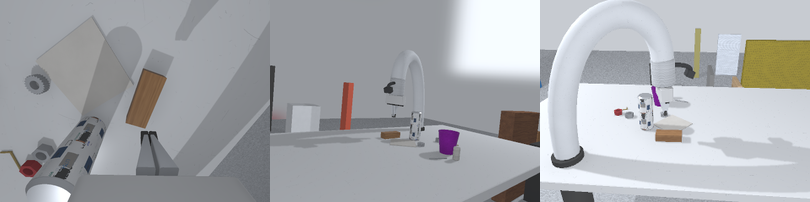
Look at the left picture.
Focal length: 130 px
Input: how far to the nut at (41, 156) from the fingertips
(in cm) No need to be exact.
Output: 25 cm.
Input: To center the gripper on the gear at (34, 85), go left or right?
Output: Left.
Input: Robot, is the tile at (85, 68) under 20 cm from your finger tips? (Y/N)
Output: Y.
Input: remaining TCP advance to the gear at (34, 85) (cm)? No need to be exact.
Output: 9 cm.
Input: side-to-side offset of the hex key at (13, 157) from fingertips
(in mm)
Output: Left by 276 mm.
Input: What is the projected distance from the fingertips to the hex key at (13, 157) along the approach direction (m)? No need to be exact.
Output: 0.09 m.
